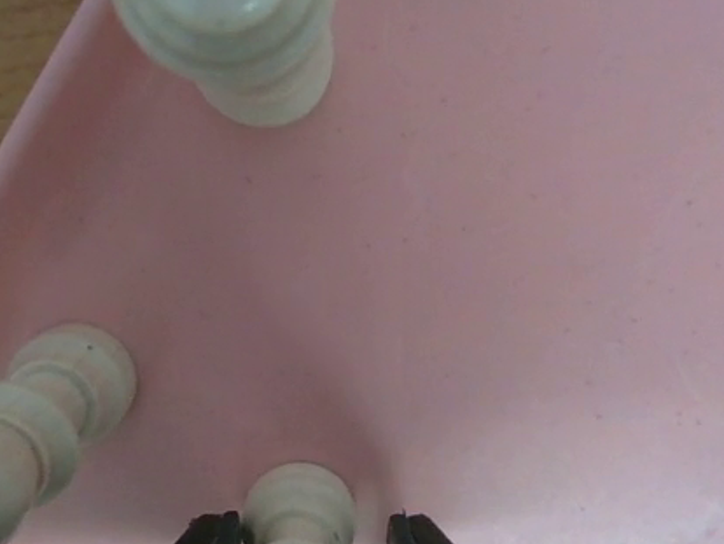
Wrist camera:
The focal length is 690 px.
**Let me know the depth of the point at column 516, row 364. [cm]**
9.7 cm

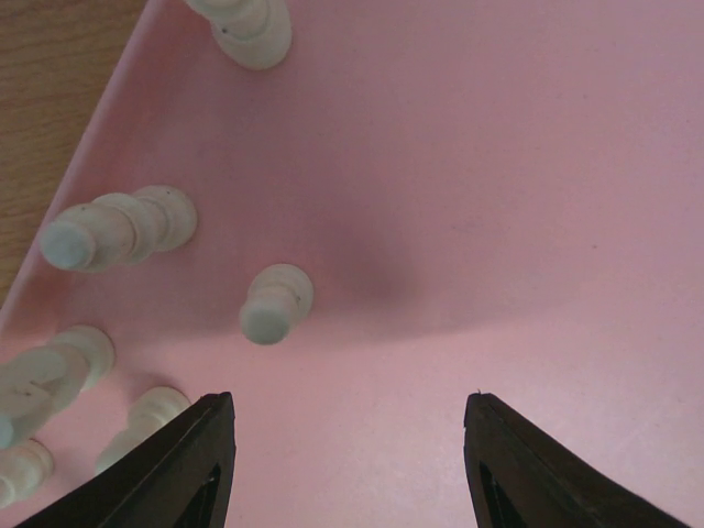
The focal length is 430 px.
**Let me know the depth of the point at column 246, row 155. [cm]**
10.7 cm

